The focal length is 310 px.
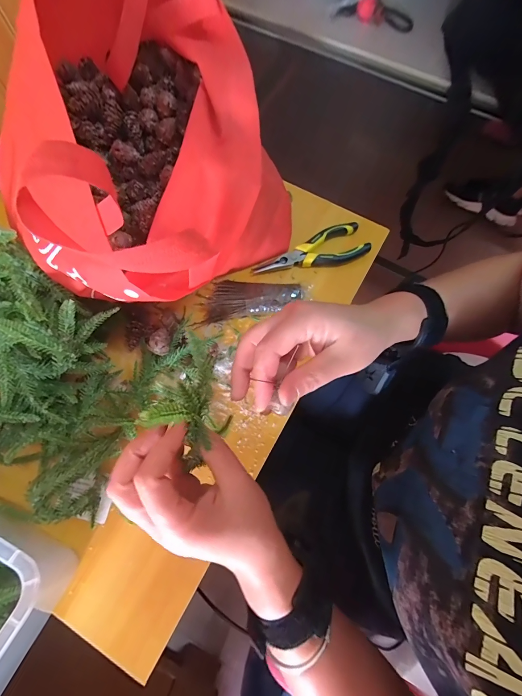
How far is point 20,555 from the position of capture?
20.5 cm

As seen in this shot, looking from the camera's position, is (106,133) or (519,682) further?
(106,133)

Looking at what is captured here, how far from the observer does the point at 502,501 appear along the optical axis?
184 millimetres

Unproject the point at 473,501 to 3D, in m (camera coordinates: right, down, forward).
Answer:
(0.132, 0.095, 0.193)

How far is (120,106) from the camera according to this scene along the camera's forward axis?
0.38 metres

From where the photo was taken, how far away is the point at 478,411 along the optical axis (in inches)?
8.36

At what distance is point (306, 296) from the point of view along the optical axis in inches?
15.79

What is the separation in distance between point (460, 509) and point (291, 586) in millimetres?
121

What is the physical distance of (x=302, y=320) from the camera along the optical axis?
210 millimetres

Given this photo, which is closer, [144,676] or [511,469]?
[511,469]

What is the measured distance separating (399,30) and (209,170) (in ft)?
1.61

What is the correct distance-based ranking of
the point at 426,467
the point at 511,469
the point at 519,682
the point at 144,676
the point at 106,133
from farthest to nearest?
the point at 106,133 > the point at 144,676 > the point at 426,467 > the point at 511,469 > the point at 519,682

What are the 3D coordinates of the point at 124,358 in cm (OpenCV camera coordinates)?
(-17.3, 1.4, 39.0)

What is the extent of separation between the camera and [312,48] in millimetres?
496

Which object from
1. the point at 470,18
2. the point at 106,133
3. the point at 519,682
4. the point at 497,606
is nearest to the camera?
the point at 519,682

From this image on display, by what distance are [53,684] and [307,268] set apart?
729 mm

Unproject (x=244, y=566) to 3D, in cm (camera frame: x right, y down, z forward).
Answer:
(-1.1, 14.2, 20.1)

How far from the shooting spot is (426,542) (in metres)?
0.20

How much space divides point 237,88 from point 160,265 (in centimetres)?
26.1

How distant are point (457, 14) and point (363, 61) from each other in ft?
0.53

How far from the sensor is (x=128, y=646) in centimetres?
30.1

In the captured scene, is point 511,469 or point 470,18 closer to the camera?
point 511,469

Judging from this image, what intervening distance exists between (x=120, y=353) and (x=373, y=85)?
1.866 feet
